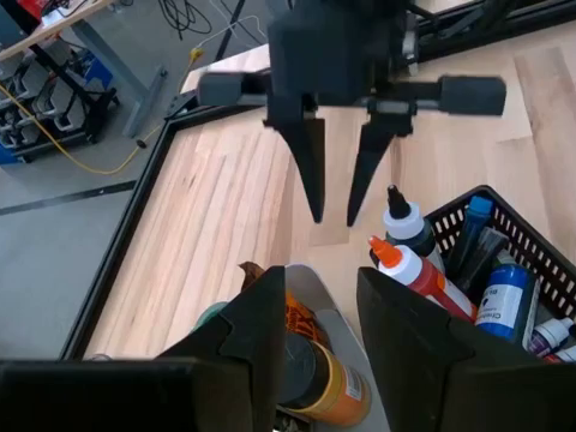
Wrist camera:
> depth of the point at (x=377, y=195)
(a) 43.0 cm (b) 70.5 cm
(a) 43.0 cm
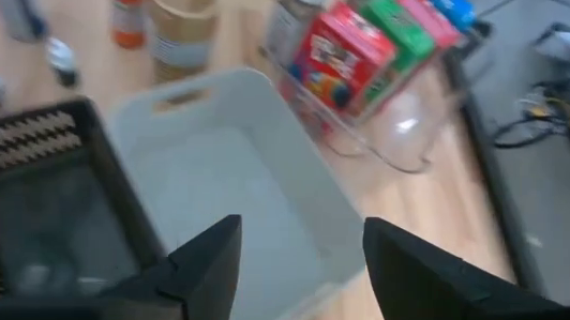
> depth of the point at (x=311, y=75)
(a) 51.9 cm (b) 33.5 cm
(b) 33.5 cm
